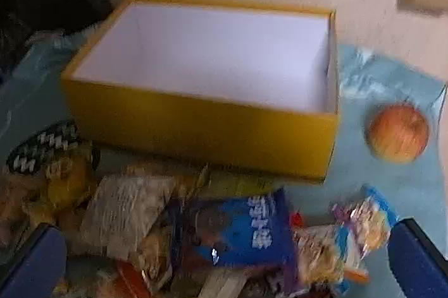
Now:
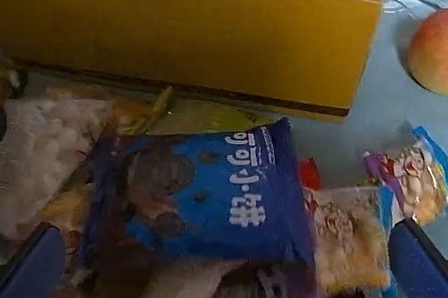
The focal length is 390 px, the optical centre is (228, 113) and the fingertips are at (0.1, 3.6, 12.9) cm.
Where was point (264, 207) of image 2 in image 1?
[271, 236]
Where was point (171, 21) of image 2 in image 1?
[209, 127]
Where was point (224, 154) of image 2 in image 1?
[248, 209]
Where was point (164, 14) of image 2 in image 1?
[205, 124]
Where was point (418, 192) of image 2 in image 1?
[367, 229]
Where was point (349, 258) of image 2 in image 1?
[318, 267]
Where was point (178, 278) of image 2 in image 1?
[222, 278]
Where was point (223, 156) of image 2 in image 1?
[247, 210]
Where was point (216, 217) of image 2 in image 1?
[245, 243]
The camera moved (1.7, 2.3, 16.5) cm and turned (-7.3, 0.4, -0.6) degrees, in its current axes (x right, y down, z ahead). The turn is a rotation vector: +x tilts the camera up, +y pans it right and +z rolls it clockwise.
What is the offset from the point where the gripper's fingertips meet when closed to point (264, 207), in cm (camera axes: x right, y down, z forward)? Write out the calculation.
Same point in image 1: (271, 236)
Lens distortion: too large to triangulate
Depth ≈ 17.8 cm
Right of the camera = (x - centre x) × depth / focal length = (264 - 228) × 17.8 / 390 = 1.6 cm
Down from the camera = (y - centre y) × depth / focal length = (207 - 113) × 17.8 / 390 = 4.3 cm
Offset = (right, down, depth) - fingertips = (1.6, 4.3, 17.8) - (0.1, 3.6, 12.9) = (1.5, 0.7, 4.9) cm
If I closed now, would that point be between the fingertips? no
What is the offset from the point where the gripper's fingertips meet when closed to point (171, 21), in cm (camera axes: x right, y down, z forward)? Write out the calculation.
Same point in image 1: (209, 127)
Lens distortion: small
With the camera's turn undone = (209, 127) rotated by (7.3, -0.4, 0.6) degrees = (206, 77)
Disparity in y = 77 - 21 = 56 px
Pixels from centre = 77 - 113 = -36 px
Depth = (focal length × move down - pixels from centre × move ahead) / disparity = (390 × 2.3 - (-36) × 16.5) / 56 = (897 - (-594)) / 56 = 1491 / 56 = 26.6 cm
Right of the camera ≈ -4.0 cm
Down from the camera ≈ -6.5 cm
Offset = (right, down, depth) - fingertips = (-4.0, -6.5, 26.6) - (0.1, 3.6, 12.9) = (-4.1, -10.1, 13.7) cm
If I closed now, would that point be between the fingertips? no
